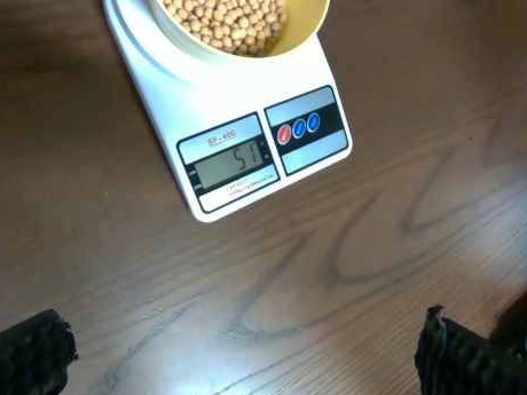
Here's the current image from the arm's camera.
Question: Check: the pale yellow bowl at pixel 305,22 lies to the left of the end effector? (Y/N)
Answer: N

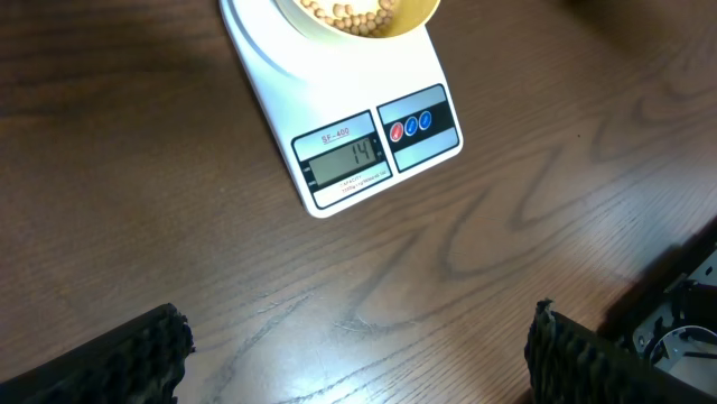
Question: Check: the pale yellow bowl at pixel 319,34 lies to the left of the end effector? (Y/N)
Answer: Y

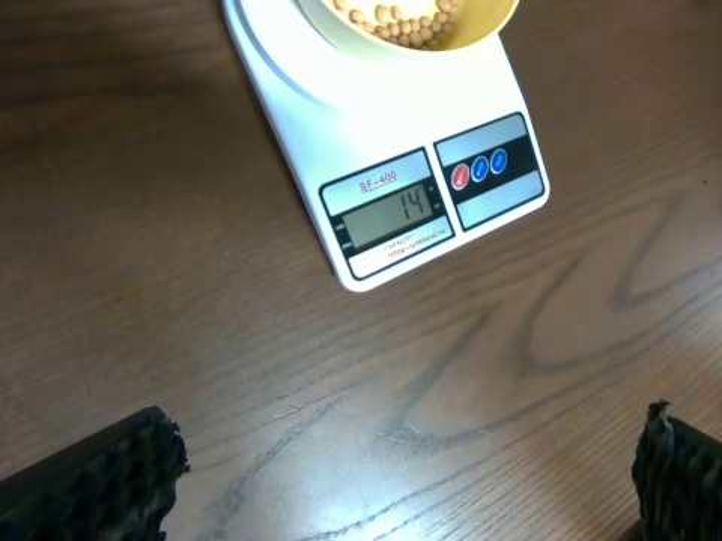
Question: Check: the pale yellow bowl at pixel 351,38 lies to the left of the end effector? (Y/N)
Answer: Y

